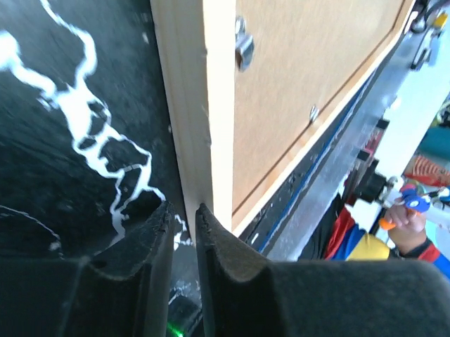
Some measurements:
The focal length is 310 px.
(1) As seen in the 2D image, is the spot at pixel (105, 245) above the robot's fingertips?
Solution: no
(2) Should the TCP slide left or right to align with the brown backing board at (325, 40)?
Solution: right
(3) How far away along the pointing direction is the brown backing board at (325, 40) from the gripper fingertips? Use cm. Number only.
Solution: 11.7
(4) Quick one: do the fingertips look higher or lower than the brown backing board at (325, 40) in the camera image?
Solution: lower
